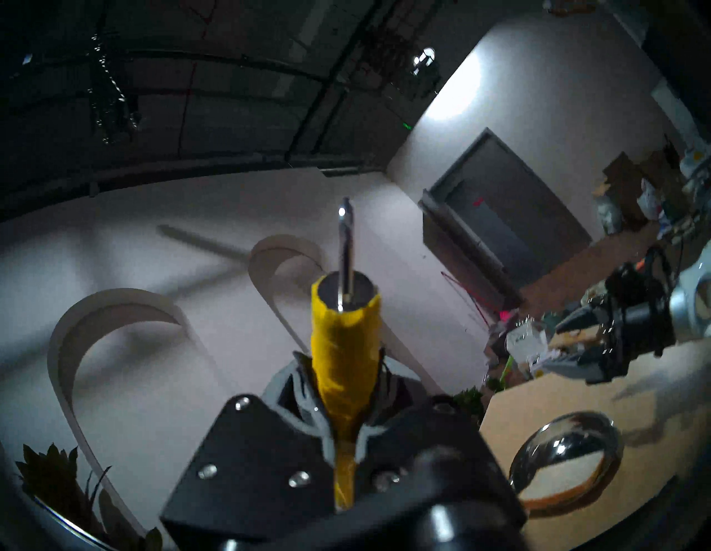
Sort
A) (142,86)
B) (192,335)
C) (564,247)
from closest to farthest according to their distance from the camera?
(192,335) < (142,86) < (564,247)

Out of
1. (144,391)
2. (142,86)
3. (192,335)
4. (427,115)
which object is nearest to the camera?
(144,391)

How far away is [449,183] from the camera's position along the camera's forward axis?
420.1 centimetres

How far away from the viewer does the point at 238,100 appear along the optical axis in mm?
3673

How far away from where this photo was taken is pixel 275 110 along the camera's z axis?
4283mm

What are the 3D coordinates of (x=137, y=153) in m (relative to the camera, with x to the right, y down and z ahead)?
(-2.743, -1.553, 3.065)

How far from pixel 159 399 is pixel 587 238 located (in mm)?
4838

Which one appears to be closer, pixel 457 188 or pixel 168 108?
pixel 168 108

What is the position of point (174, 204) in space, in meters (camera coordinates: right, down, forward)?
(-1.326, -0.521, 1.916)

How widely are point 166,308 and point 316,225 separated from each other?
148.9cm

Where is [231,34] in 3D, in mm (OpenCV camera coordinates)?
(-1444, -2929, 2766)

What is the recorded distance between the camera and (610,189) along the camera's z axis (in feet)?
8.930

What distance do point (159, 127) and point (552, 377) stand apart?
4417mm

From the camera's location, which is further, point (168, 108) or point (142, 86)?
point (168, 108)

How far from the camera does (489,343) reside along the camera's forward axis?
3.149 m

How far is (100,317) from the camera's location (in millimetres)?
1388

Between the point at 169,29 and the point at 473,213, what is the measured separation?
476.7cm

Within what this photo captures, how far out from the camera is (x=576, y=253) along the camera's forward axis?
3.378m

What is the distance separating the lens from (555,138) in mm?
3125

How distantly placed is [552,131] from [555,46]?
1204mm

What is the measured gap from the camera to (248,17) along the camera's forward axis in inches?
106.81

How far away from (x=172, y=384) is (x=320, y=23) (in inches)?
184.76

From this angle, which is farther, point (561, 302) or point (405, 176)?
point (405, 176)
